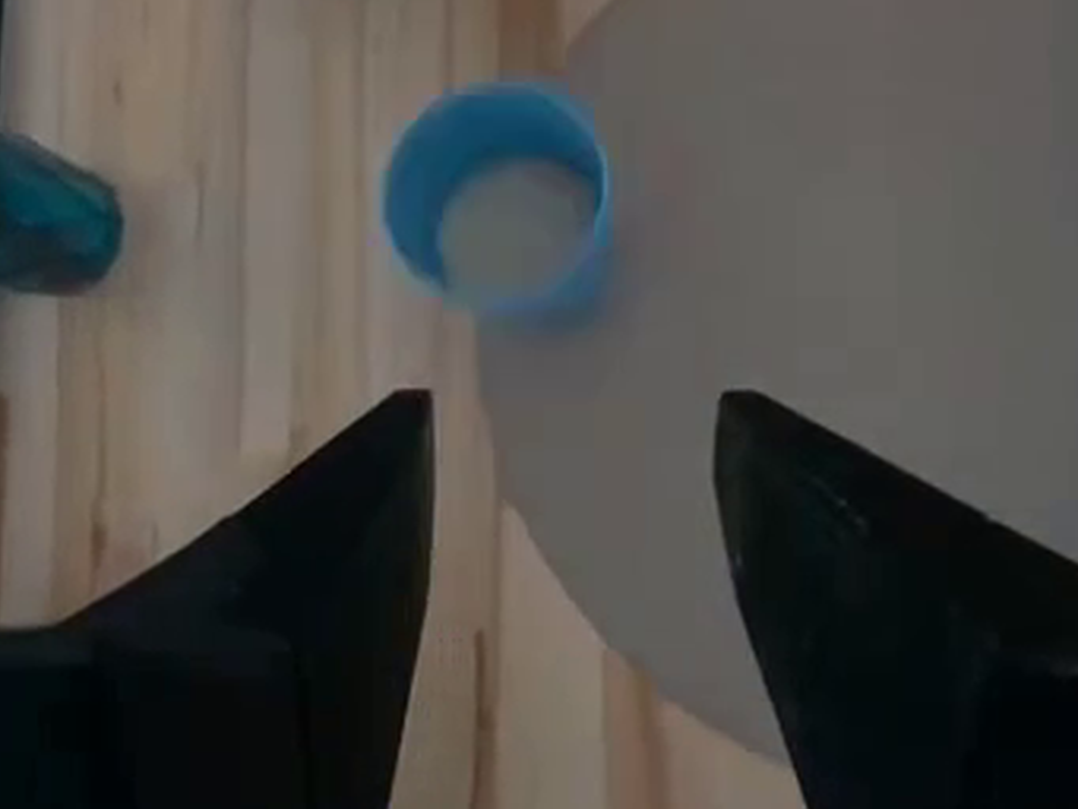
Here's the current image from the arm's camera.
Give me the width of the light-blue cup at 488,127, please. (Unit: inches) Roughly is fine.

4

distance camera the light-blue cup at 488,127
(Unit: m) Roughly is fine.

0.42

